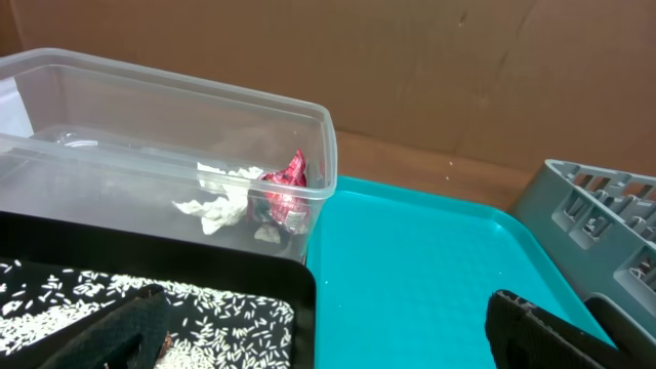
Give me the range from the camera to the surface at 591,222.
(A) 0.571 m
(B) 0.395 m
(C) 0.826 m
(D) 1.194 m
B

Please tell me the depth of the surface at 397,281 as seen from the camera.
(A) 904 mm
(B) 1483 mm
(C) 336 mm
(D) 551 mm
C

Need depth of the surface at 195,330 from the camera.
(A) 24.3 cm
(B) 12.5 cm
A

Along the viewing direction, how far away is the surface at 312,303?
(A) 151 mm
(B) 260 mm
B

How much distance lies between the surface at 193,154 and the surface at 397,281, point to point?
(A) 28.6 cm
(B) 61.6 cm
A

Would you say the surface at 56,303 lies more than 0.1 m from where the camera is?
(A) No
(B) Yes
B

